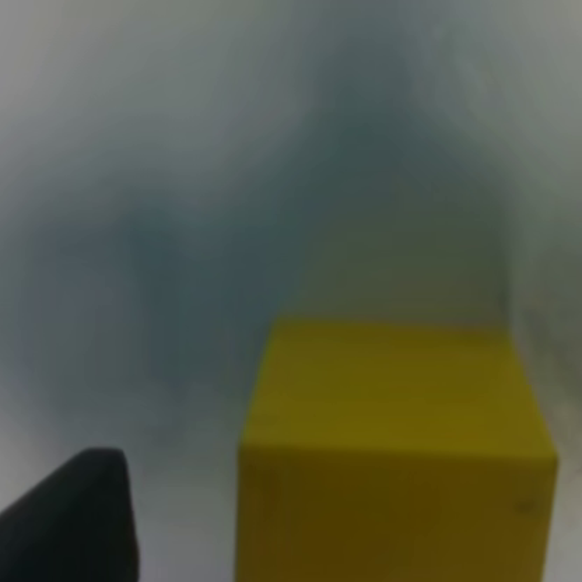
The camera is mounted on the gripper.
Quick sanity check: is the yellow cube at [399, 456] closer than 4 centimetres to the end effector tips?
Yes
